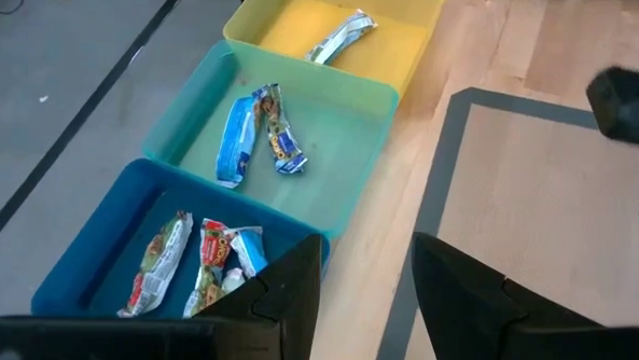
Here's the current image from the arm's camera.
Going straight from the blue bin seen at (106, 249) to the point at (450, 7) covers 22.7 inches.
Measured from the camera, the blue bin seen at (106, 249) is 15.7 inches away.
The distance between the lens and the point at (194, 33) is 72.7 inches.
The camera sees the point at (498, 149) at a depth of 16.5 inches.
